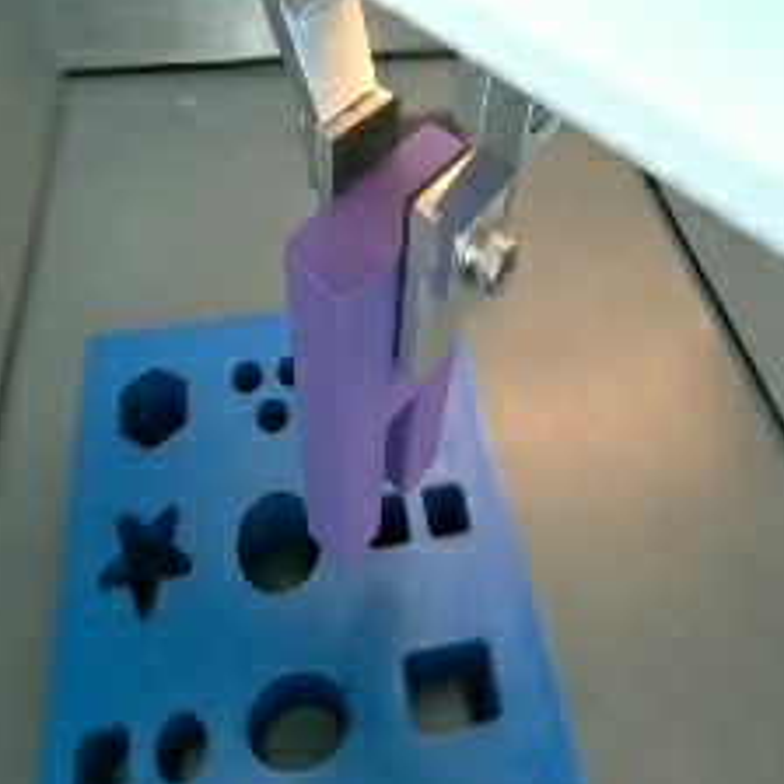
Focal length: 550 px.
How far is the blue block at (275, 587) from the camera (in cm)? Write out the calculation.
Physical size ≈ 22.7 cm
Edges: (61, 587), (526, 587)
Size in the image = 526 - 61 = 465 px
Depth = focal length * physical size / size in the image = 550 * 22.7 / 465 = 26.8 cm
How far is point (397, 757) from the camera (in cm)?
23.6
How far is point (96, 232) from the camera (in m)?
0.439
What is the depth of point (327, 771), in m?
0.233
